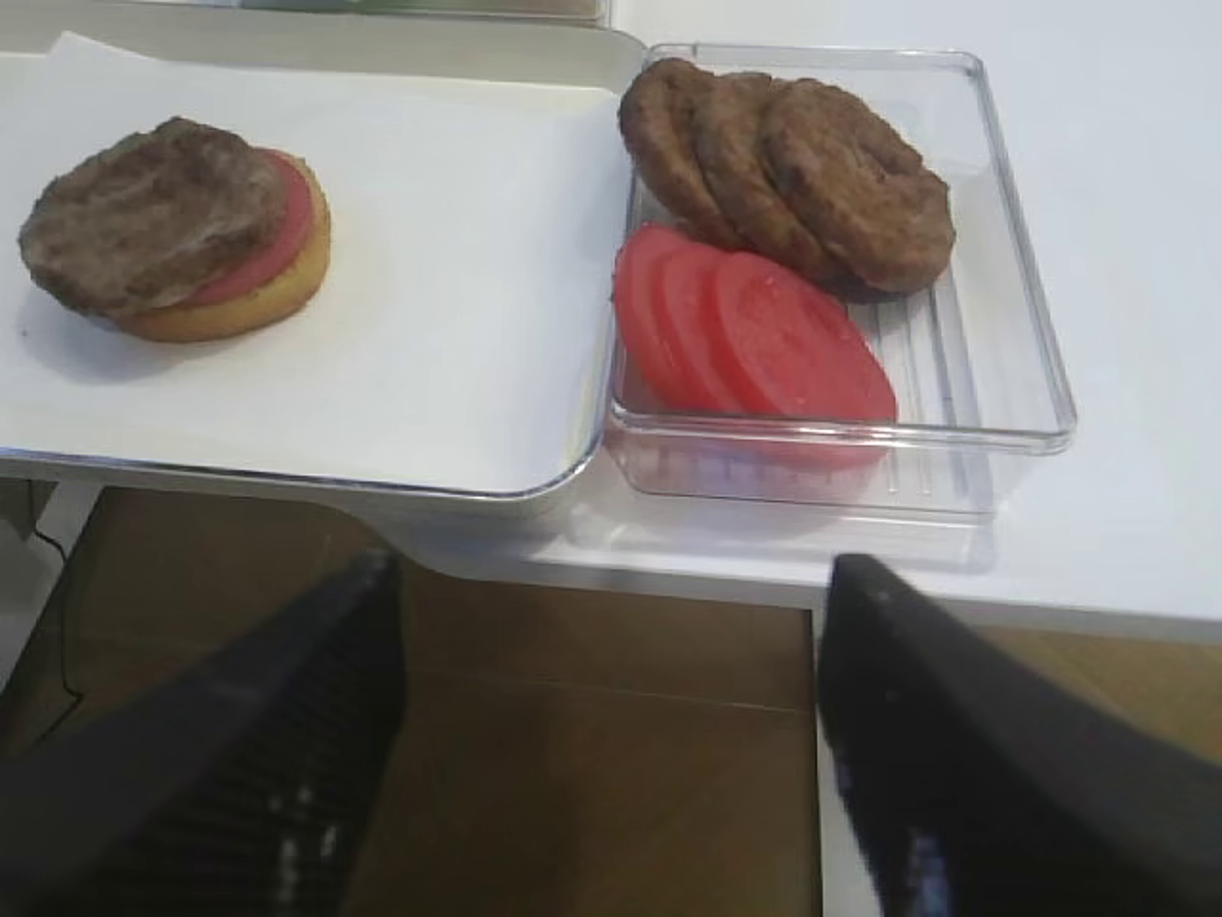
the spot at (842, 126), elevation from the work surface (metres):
0.045
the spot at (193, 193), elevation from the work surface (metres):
0.040
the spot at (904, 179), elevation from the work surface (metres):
0.027
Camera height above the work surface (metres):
0.268
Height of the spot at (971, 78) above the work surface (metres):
0.046
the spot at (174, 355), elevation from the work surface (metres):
0.000
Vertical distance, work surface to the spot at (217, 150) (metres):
0.042
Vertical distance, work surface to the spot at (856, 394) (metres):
0.022
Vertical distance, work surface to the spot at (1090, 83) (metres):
0.000
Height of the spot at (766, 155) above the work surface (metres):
0.057
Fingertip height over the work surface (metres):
0.153
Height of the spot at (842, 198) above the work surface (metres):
0.050
